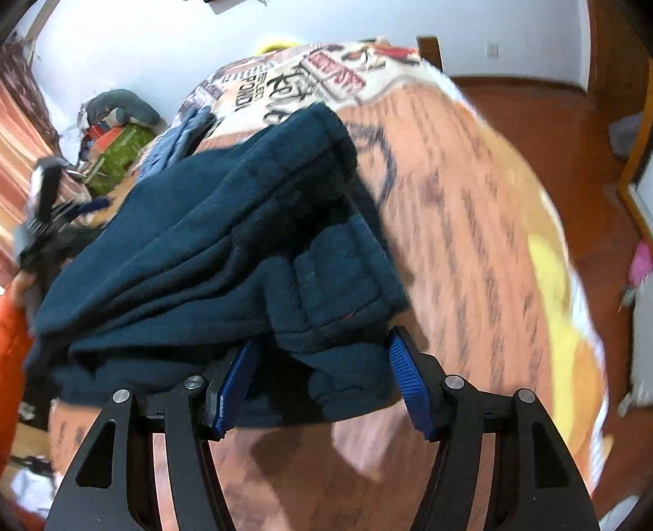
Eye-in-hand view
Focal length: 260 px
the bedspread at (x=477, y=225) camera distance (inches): 6.5
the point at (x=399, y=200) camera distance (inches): 7.7
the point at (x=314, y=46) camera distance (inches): 18.6
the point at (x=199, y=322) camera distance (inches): 3.7
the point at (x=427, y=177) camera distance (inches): 7.7
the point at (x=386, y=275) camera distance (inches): 4.1
